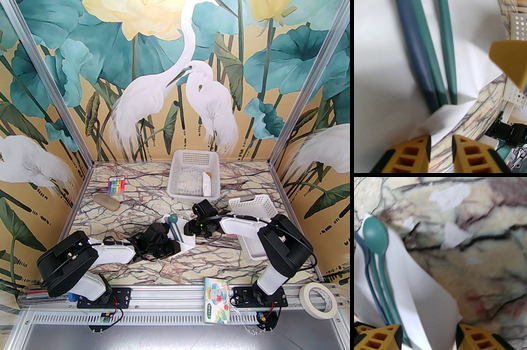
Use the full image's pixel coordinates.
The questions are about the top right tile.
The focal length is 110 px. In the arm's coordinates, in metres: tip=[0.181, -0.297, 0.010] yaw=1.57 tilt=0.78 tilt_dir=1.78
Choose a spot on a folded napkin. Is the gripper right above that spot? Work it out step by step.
Folded napkin: at (377, 67)
Where the gripper would land: (434, 134)
Offset right in the image ~ -0.036 m
Offset up in the image ~ 0.064 m
Image right, in the arm's axes = (cos(yaw), sin(yaw)) = (cos(1.57), sin(1.57)) = (0.001, 1.000)
Image up, in the arm's axes = (-sin(yaw), cos(yaw)) = (-1.000, 0.001)
Move = offset right * image right + offset up * image up = -0.036 * (0.001, 1.000) + 0.064 * (-1.000, 0.001) = (-0.064, -0.036) m
Goal = tip + move = (0.181, -0.297) + (-0.064, -0.036) = (0.117, -0.333) m
Distance to move = sqrt((-0.064)**2 + (-0.036)**2) = 0.073 m
Lined up (within 0.02 m)? 0.073 >= 0.02, so no
